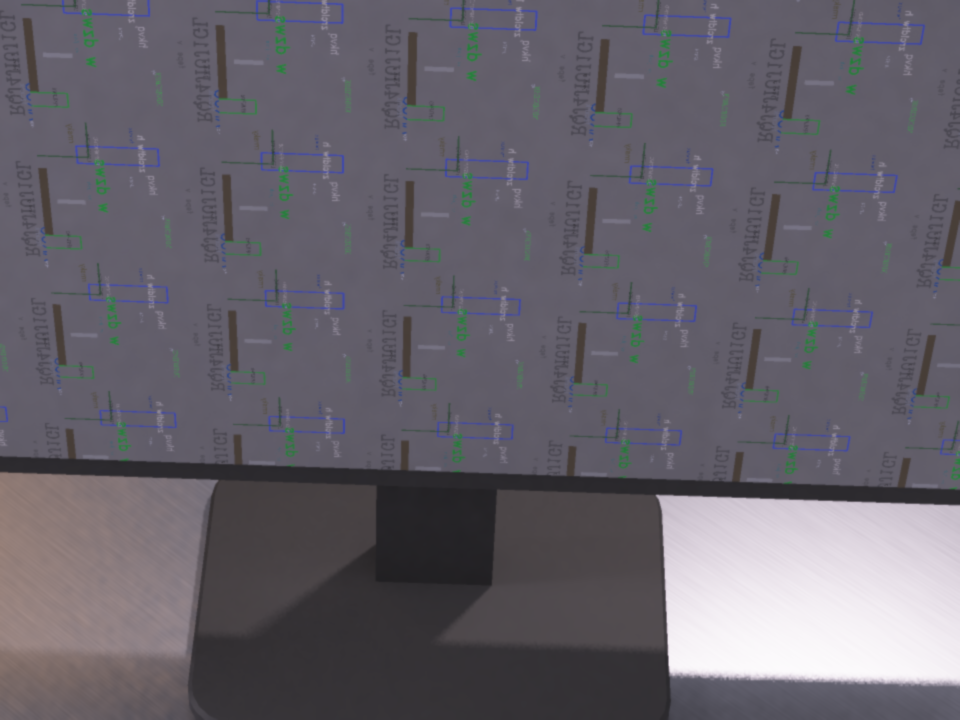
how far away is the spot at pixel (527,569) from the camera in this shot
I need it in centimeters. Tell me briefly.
126.7 centimetres or so.

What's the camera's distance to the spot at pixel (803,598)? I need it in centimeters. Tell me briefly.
Its depth is about 127.2 centimetres.

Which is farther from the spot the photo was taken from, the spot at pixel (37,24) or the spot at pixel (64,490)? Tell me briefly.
Looks like the spot at pixel (64,490).

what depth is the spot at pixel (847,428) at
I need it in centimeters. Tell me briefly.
Somewhere near 116.9 centimetres.

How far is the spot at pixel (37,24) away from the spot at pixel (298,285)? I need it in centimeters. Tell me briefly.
Estimated: 16.3 centimetres.

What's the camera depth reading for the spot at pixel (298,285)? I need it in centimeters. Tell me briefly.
Somewhere near 111.6 centimetres.

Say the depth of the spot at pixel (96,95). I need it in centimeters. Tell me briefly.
Close to 104.9 centimetres.

